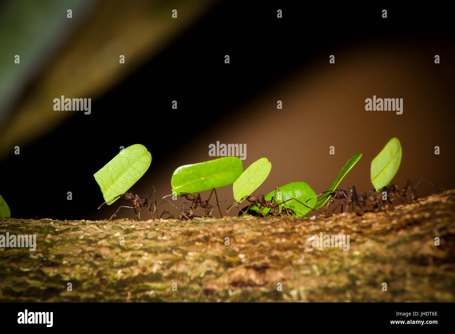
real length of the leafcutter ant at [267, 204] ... 2.0 centimetres.
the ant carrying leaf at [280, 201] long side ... 2.1 centimetres.
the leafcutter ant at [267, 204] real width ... 0.7 centimetres.
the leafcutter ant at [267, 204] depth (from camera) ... 7.0 centimetres.
